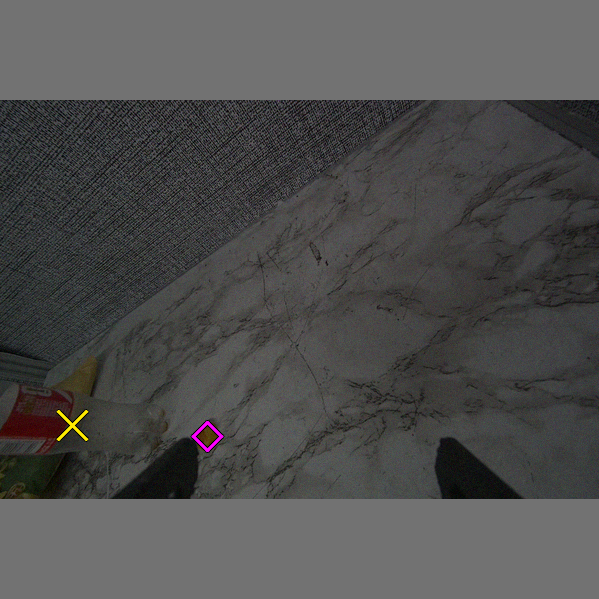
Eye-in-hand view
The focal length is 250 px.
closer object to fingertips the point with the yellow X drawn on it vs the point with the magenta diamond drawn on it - the point with the magenta diamond drawn on it
